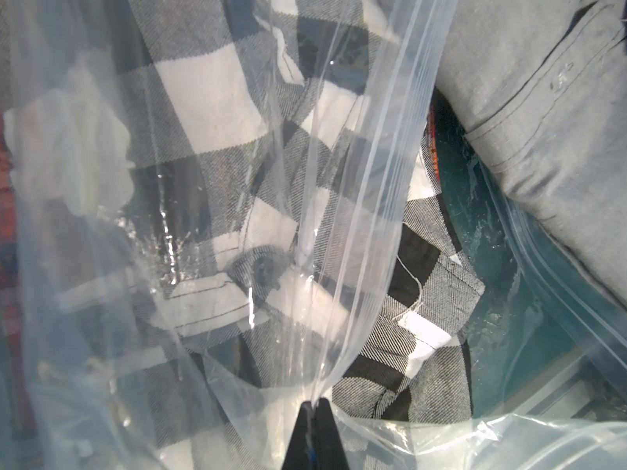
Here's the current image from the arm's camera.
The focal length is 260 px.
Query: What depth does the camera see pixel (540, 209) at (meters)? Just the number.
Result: 0.167
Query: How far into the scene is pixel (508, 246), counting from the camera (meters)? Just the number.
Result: 0.202
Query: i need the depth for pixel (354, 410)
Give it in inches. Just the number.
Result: 6.0
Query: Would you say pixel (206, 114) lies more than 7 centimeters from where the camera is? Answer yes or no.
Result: yes
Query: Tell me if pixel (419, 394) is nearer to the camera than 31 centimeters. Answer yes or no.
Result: yes
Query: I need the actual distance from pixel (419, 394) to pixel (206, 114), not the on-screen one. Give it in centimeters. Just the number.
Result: 18.3
